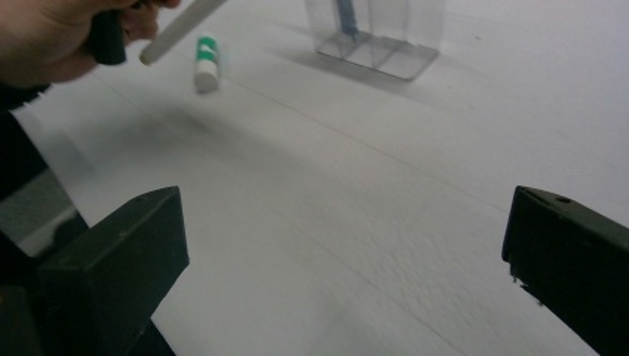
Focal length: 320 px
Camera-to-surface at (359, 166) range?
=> It's about 254 millimetres away.
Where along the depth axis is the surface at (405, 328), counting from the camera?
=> Estimated at 178 millimetres.
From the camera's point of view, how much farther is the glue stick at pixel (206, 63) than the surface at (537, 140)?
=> My estimate is 119 millimetres.
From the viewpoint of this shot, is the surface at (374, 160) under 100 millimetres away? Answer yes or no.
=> No.
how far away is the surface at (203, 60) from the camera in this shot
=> It's 361 millimetres away.
